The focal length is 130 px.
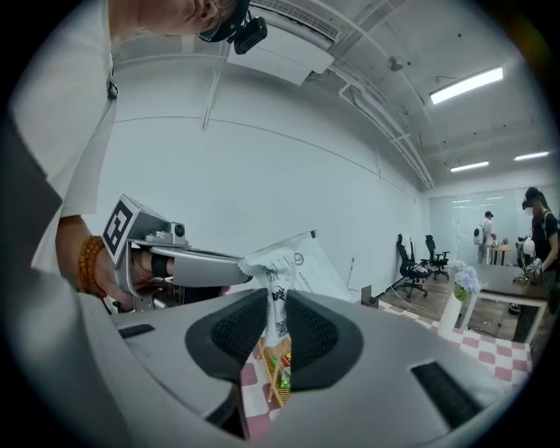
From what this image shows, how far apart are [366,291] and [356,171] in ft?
4.800

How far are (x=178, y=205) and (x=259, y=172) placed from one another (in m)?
0.659

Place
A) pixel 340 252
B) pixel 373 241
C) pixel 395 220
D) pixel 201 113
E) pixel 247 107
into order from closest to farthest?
1. pixel 201 113
2. pixel 247 107
3. pixel 340 252
4. pixel 373 241
5. pixel 395 220

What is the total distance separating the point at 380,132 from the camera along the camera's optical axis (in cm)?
177.7

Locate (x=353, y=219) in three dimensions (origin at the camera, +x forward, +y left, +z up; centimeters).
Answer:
(143.4, -88.8, 3.9)

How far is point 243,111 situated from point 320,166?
2.930 feet

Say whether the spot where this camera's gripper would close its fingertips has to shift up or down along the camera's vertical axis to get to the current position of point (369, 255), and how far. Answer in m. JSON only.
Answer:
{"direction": "down", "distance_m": 0.422}

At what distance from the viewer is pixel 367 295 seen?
1.708 feet

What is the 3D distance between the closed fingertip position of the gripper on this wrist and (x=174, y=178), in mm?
1068

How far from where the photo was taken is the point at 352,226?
1.431 metres

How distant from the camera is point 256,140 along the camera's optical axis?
99.2 cm

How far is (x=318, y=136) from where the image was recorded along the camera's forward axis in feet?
4.014

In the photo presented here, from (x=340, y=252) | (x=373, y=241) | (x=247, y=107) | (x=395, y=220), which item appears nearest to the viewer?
(x=247, y=107)

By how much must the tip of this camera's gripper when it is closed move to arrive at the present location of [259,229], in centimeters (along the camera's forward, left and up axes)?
(91.6, 14.0, -0.4)

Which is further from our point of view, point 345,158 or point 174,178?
point 345,158

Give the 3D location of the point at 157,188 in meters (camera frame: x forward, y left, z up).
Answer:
(0.721, 0.857, 0.241)

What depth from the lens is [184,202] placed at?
81.5 centimetres

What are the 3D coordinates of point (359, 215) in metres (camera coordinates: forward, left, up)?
(1.480, -1.006, 0.084)

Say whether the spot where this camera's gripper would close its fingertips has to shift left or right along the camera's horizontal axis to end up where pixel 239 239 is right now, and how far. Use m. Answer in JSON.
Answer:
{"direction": "left", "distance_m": 0.287}

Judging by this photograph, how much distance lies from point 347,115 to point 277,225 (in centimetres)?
189.3

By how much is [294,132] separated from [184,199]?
112.6cm

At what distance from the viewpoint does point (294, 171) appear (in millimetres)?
1125

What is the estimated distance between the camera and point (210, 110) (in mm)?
833

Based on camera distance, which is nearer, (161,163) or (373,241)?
(161,163)

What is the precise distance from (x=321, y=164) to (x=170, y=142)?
1.361 meters

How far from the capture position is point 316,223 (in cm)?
122.3

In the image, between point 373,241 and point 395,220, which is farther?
point 395,220
